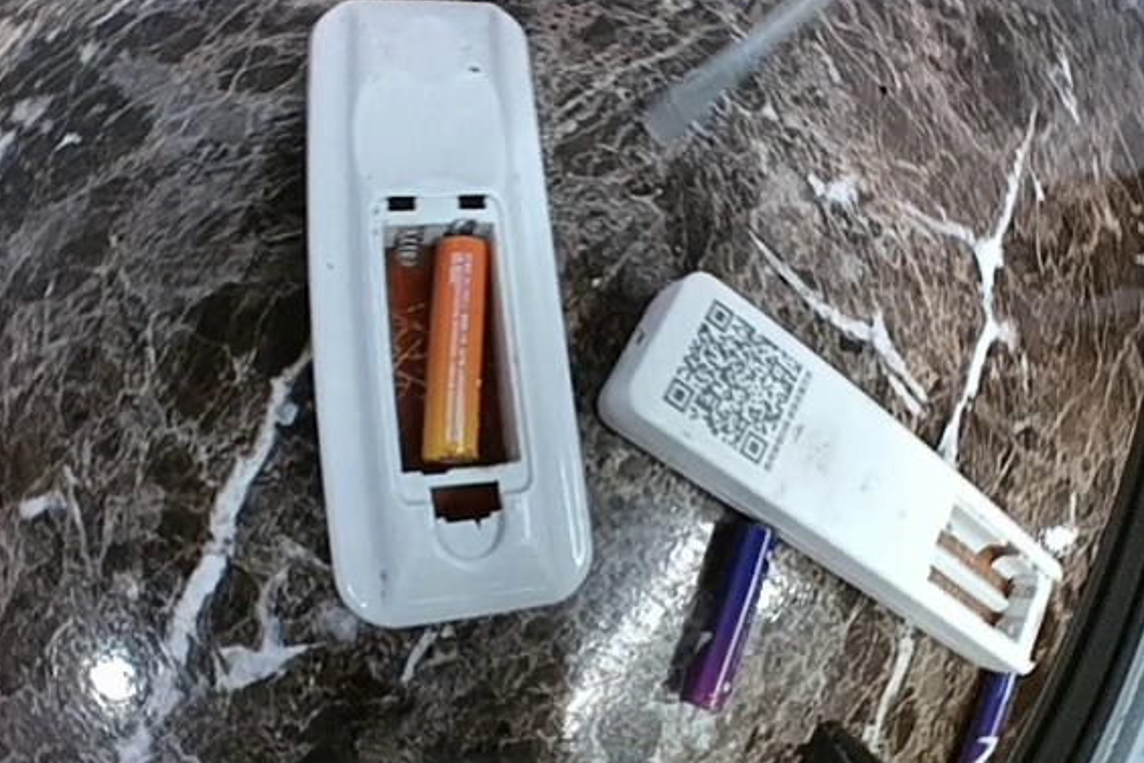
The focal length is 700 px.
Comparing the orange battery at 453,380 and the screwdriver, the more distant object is the screwdriver.
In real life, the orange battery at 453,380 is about 0.04 m long.
